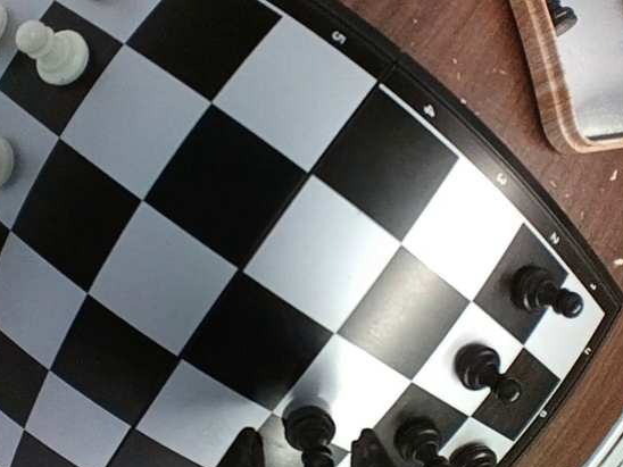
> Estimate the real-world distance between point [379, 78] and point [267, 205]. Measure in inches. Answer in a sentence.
distance from point [379, 78] to point [267, 205] is roughly 1.8 inches
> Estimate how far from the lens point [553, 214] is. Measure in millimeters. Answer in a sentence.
From the lens, point [553, 214] is about 113 millimeters away.
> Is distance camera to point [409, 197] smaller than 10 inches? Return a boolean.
true
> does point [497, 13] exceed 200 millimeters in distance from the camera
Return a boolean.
false
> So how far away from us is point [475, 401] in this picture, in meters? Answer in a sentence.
Measured from the camera, point [475, 401] is 0.117 meters away.
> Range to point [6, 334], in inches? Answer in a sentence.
Measured from the camera, point [6, 334] is 3.6 inches away.
